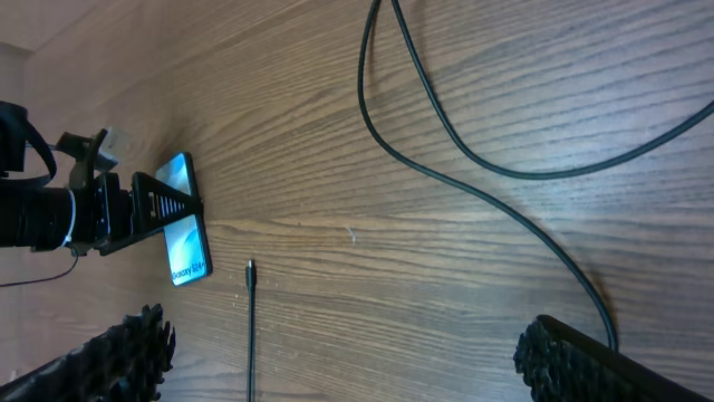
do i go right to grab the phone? no
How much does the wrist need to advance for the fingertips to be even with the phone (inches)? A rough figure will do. 12
